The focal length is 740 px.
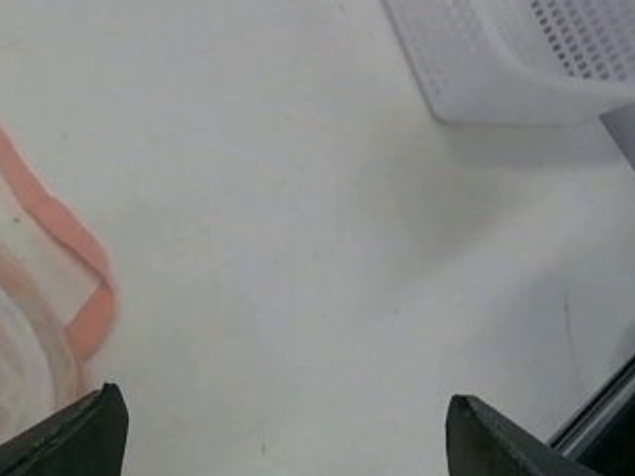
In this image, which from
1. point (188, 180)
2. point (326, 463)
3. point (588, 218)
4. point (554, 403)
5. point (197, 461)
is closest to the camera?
point (197, 461)

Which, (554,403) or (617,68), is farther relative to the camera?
(617,68)

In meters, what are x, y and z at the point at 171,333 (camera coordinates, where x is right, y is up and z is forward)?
(-0.081, -0.053, 0.405)

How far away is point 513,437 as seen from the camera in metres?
0.113

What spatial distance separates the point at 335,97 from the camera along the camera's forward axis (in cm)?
57.1

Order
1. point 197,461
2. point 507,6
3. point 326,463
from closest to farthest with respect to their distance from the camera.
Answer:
point 197,461
point 326,463
point 507,6

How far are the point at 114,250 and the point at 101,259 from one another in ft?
0.038

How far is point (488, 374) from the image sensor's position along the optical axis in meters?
0.524

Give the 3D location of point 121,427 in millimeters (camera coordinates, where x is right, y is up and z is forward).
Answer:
(-40, -39, 148)

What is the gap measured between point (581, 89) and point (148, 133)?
32.6 cm

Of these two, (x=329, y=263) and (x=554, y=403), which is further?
(x=554, y=403)

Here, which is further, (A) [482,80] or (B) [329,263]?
(A) [482,80]

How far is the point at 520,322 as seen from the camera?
0.568m

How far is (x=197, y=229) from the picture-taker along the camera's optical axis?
1.467 ft

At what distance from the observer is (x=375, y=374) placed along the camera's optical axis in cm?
46.8

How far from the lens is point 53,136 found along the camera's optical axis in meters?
0.425

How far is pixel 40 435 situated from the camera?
0.368ft

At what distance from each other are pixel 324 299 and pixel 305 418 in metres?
0.083

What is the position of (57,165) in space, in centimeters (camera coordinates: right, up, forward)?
(-14.5, 4.0, 41.8)

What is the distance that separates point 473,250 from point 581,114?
0.200 meters

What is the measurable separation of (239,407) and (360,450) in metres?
0.082

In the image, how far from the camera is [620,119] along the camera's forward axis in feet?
2.673

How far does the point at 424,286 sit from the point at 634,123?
0.414m
